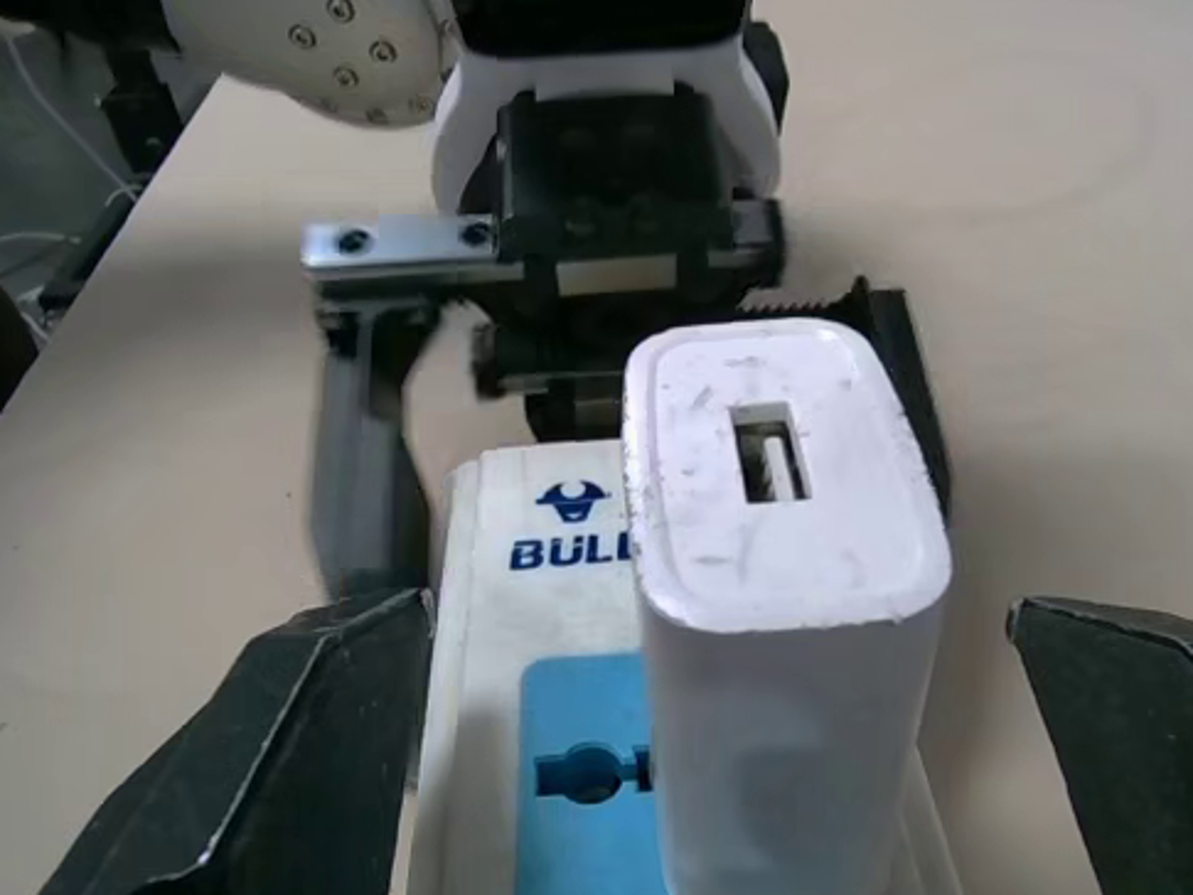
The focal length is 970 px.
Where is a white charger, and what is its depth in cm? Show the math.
Pixel: (783, 606)
Opposite edges: (643, 638), (941, 609)
Size in the image = √((941 − 643)² + (638 − 609)²) = 299 px
Real size ≈ 2.3 cm
Distance = focal length × real size / size in the image = 970 × 2.3 / 299 = 7.5 cm
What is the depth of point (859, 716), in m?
0.076
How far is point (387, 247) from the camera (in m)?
0.152
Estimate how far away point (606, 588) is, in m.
0.128
